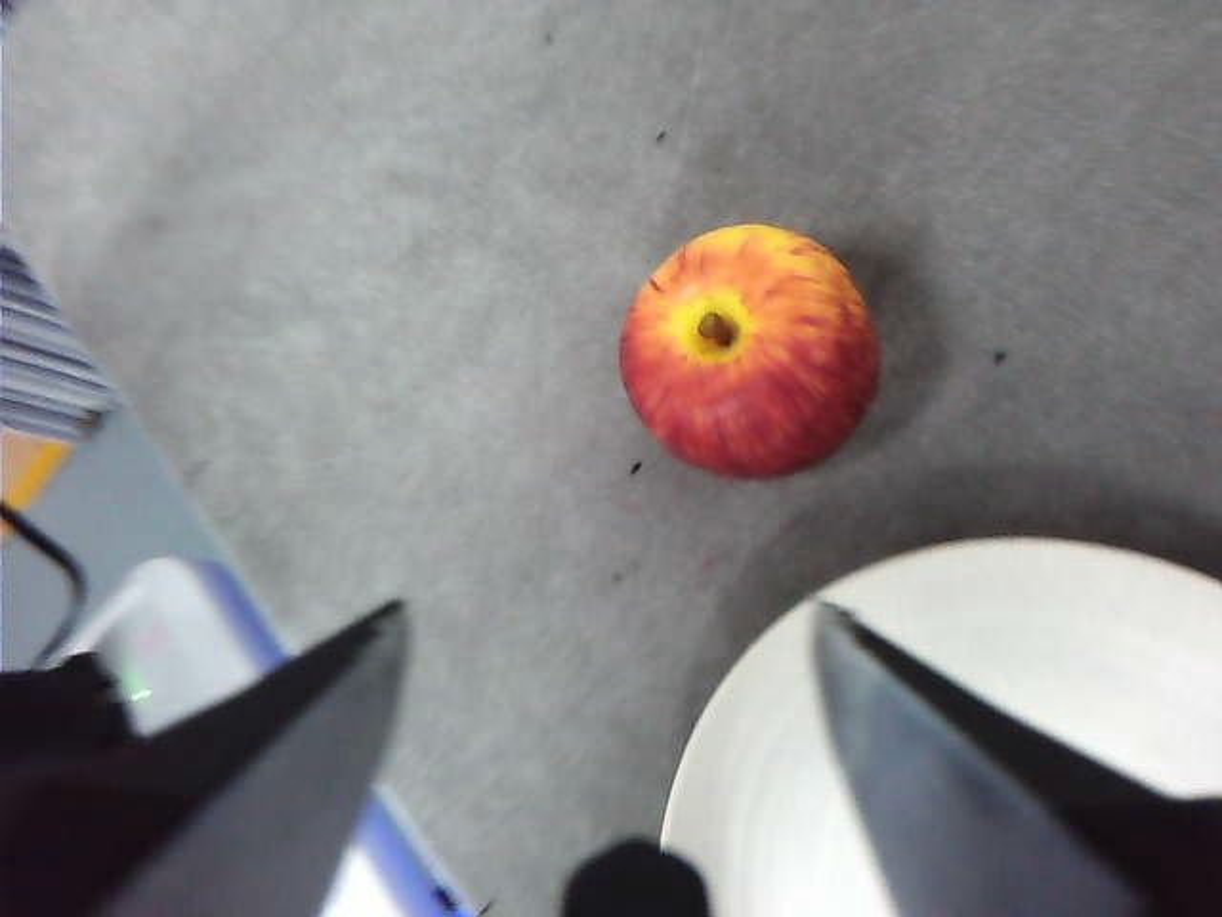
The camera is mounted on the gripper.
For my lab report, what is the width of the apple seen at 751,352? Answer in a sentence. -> The width of the apple seen at 751,352 is 6.8 cm.
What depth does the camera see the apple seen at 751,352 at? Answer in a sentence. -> The apple seen at 751,352 lies at roughly 22.2 cm from the camera.
